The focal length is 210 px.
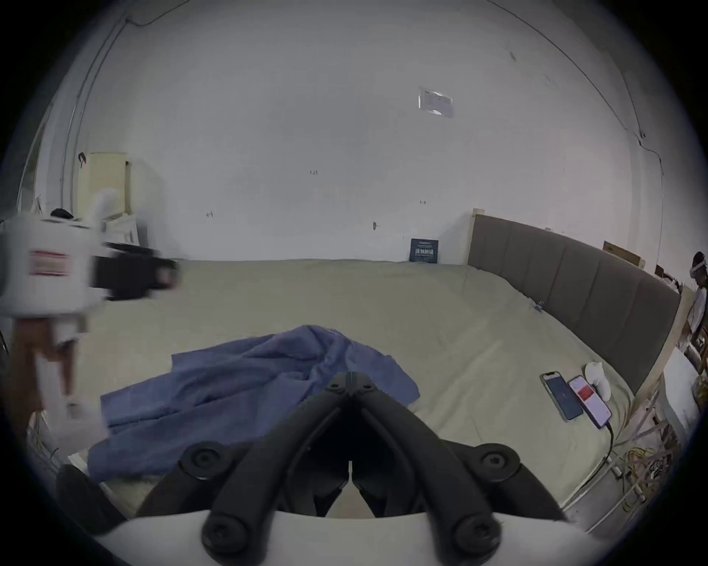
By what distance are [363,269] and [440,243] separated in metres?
0.560

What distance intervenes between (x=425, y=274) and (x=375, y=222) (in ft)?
1.336

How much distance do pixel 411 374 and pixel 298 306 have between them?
380 millimetres

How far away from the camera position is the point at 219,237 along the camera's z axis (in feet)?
3.478

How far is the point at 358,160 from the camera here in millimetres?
977

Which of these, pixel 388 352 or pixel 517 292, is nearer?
pixel 388 352

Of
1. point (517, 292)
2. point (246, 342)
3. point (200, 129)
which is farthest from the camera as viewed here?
point (200, 129)

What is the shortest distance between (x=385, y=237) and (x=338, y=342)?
880 millimetres

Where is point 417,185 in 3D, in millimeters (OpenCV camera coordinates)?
(349, -542, 1045)

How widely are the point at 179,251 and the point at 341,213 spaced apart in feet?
3.605

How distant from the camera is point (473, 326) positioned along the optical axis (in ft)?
1.697

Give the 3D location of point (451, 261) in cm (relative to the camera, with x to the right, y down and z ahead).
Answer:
(61.3, -13.6, 122.0)

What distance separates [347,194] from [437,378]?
96.4 cm

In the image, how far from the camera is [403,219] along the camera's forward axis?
1.112 meters

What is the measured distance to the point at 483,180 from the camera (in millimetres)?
1034

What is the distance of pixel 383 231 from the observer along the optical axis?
1130mm

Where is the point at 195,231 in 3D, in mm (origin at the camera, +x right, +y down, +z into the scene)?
(-983, -324, 1029)

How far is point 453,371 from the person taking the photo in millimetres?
379

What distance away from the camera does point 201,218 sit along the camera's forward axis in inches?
39.62

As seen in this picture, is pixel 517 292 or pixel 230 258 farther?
pixel 230 258

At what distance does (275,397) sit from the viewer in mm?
301

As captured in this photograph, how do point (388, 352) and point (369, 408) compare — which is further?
point (388, 352)

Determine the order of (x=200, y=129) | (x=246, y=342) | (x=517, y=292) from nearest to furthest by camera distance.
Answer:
1. (x=246, y=342)
2. (x=517, y=292)
3. (x=200, y=129)
